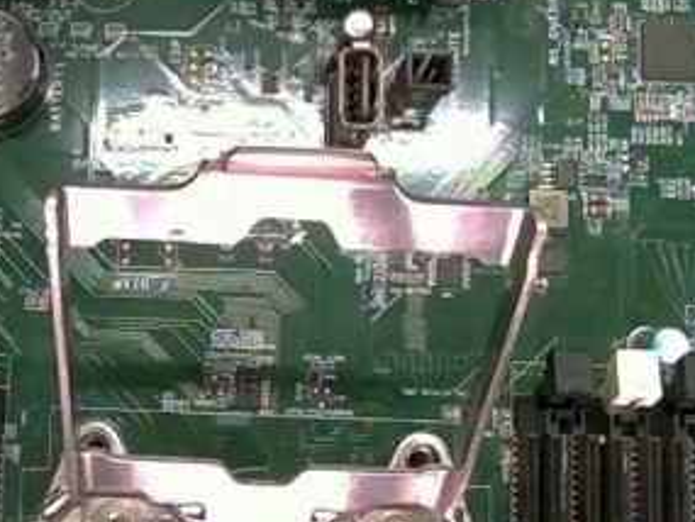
Input: Find the depth of the surface at <632, 20>.
Output: 18.7 cm
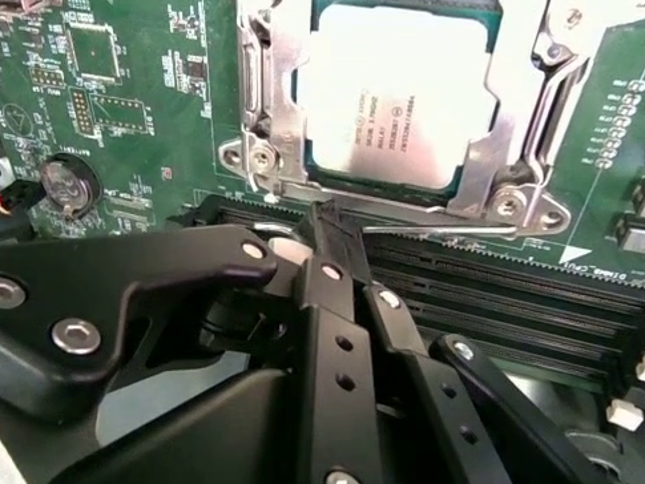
Input: Find the depth of the thin metal locking lever at <448, 228>.
Output: 15.3 cm
